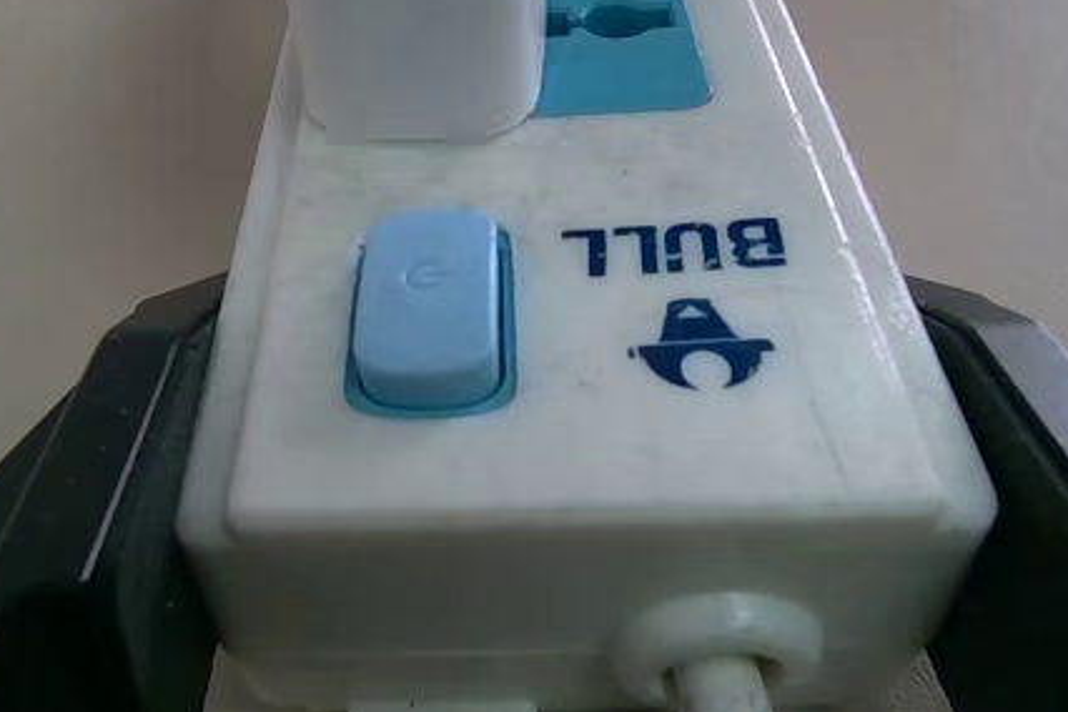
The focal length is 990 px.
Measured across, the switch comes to 11 millimeters.
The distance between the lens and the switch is 73 millimeters.
